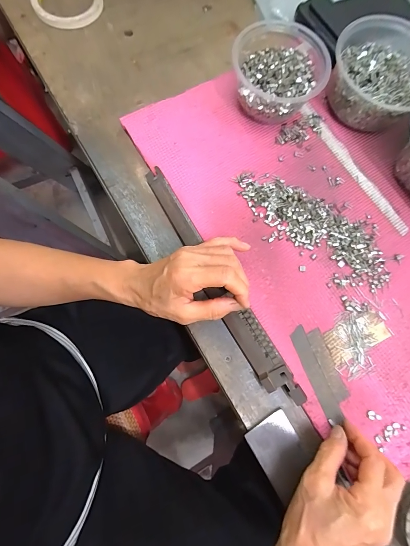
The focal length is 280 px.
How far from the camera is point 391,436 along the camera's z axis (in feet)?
0.99

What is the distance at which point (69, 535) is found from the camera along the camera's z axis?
36.2 cm

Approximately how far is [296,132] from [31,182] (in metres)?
0.92

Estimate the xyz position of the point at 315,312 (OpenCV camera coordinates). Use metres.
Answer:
(0.128, 0.045, 0.331)

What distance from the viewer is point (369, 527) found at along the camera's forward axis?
0.22 metres

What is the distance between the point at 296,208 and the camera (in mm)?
352

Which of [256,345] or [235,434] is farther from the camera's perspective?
[235,434]

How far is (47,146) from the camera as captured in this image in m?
0.79

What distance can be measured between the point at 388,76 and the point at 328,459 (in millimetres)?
435

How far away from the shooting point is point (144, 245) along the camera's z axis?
34.7 cm

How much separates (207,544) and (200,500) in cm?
5.2

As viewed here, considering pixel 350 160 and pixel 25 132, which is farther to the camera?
pixel 25 132

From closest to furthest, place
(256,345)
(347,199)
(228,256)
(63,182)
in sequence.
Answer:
(228,256) → (256,345) → (347,199) → (63,182)

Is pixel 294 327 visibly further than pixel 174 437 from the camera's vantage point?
No

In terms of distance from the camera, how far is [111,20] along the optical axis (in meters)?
0.41

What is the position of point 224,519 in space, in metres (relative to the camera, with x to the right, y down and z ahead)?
(0.029, 0.358, 0.413)

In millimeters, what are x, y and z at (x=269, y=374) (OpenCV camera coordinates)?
(68, 109, 304)

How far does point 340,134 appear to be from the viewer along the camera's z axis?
0.39m

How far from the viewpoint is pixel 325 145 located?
383 millimetres

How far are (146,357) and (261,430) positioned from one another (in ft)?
0.90

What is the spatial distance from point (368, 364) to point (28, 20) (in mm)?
630

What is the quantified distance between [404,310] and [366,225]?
112mm

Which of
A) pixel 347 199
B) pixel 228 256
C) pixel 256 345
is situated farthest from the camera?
pixel 347 199
